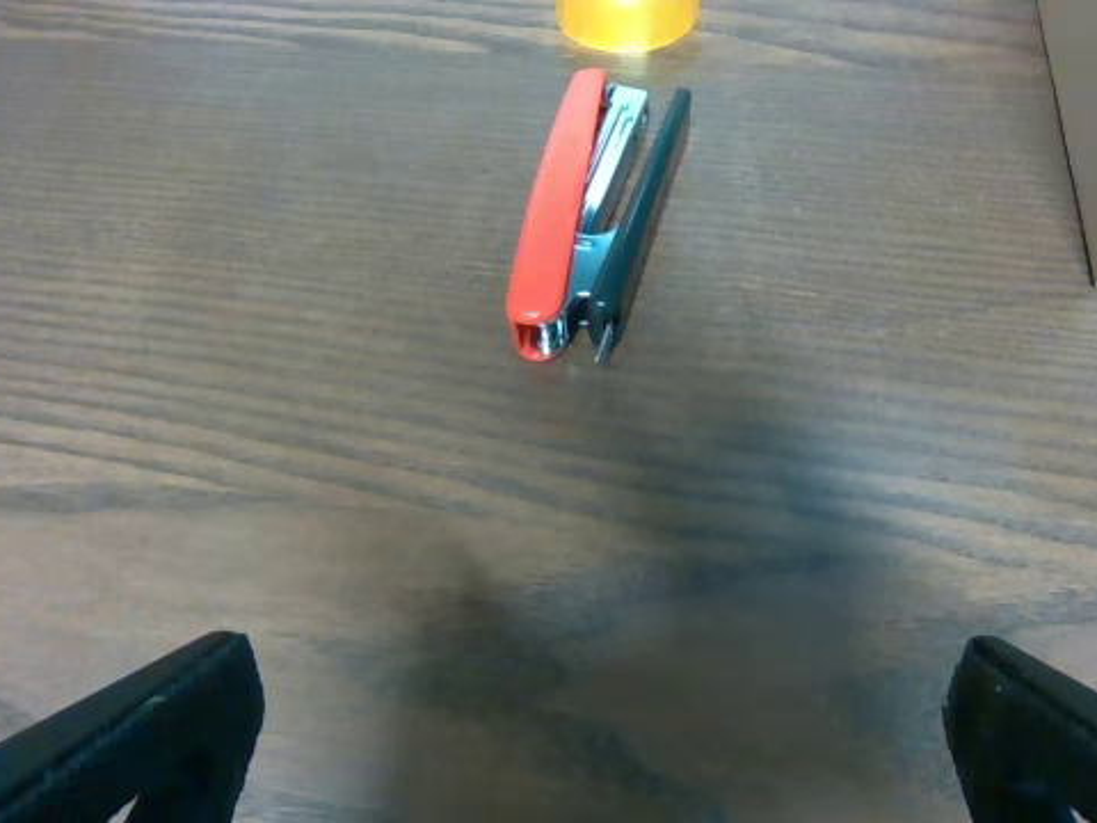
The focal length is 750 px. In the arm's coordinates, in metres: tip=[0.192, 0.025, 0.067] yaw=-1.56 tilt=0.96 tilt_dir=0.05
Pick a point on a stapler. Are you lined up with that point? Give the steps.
Stapler: pixel (579, 252)
Going straight down, the gripper lands at: (609, 737)
Error right in the image ≈ -0.009 m
Error up in the image ≈ 0.121 m
Image right, in the arm's axes = (cos(yaw), sin(yaw)) = (cos(-1.56), sin(-1.56)) = (0.011, -1.000)
Image up, in the arm's axes = (-sin(yaw), cos(yaw)) = (1.000, 0.011)
Move = error right * image right + error up * image up = -0.009 * (0.011, -1.000) + 0.121 * (1.000, 0.011) = (0.121, 0.010) m
Goal = tip + move = (0.192, 0.025) + (0.121, 0.010) = (0.313, 0.035) m
Length of the move = sqrt(0.121^2 + 0.010^2) = 0.121 m
Lined up (within 0.02 m)? 0.121 >= 0.02, so no
